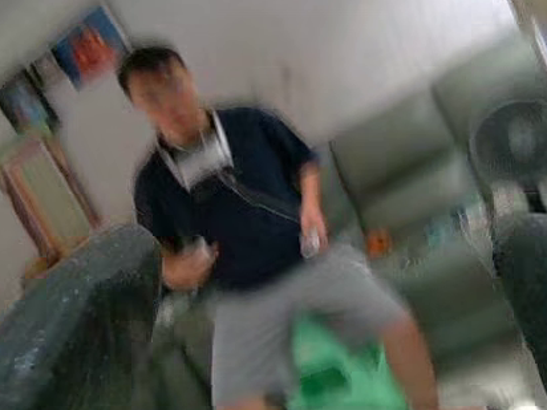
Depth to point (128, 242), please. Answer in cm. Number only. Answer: 9.2
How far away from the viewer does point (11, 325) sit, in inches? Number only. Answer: 2.7
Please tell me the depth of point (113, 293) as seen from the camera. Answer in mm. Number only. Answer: 79
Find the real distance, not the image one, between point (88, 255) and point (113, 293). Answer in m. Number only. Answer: 0.009
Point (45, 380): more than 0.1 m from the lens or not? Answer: No
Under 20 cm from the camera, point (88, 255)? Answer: Yes
